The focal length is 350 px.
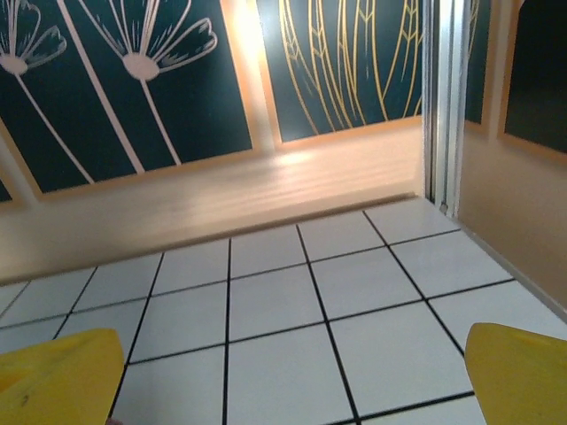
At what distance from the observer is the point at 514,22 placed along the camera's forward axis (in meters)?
0.362

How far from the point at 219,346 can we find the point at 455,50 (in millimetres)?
451

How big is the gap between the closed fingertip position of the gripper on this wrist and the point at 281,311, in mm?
282

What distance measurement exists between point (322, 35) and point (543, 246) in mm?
357

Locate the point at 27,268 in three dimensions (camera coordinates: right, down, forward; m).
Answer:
(-0.395, 0.081, 0.536)

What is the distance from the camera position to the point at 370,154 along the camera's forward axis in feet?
1.722

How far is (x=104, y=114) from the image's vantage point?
46.0cm

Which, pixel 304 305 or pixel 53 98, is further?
pixel 53 98

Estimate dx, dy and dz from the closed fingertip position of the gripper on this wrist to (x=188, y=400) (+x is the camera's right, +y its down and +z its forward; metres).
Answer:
(-0.082, 0.121, 0.200)

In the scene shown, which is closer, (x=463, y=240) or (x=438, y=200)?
(x=463, y=240)

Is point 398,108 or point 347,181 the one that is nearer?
point 398,108

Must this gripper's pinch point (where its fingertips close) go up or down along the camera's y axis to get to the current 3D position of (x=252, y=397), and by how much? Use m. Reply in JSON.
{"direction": "down", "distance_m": 0.114}

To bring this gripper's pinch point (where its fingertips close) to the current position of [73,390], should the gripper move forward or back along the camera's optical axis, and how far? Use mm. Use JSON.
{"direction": "back", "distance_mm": 19}

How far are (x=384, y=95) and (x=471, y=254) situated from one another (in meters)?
0.245

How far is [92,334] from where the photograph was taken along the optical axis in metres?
0.085

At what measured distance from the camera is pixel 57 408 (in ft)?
0.226

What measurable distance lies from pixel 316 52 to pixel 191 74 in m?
0.165

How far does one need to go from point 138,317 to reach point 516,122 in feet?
1.568

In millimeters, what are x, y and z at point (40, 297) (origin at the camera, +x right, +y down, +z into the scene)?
(-328, 109, 468)

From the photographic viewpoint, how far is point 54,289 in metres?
0.479

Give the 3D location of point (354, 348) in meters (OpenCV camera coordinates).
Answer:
(0.064, 0.118, 0.310)

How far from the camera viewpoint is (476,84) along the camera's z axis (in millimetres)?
439

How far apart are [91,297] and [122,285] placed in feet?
0.130

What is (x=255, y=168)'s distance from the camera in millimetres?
514

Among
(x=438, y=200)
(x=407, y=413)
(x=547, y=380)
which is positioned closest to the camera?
(x=547, y=380)

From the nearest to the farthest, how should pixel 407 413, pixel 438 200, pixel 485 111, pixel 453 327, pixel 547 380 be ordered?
pixel 547 380, pixel 407 413, pixel 453 327, pixel 485 111, pixel 438 200

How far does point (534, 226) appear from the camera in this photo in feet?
1.241
